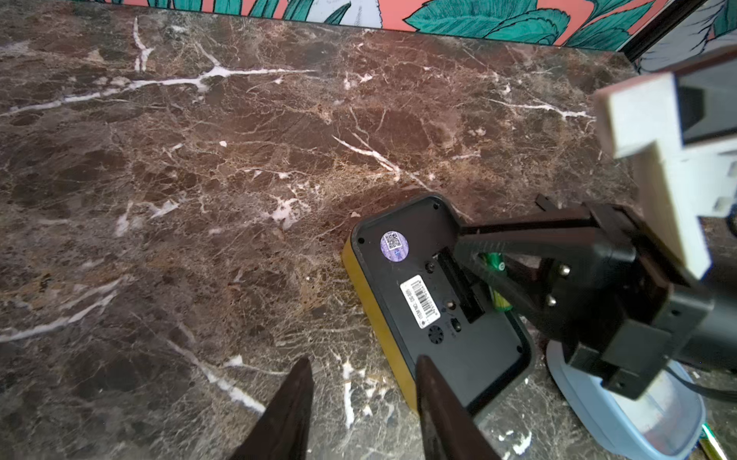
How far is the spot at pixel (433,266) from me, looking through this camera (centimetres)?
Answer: 20.6cm
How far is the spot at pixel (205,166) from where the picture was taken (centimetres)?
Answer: 22.2cm
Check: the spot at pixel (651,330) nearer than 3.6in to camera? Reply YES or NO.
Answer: NO
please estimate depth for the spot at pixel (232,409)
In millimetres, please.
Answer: 171mm
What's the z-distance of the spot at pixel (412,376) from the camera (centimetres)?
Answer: 17.0cm
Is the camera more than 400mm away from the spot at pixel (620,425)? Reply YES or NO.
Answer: NO
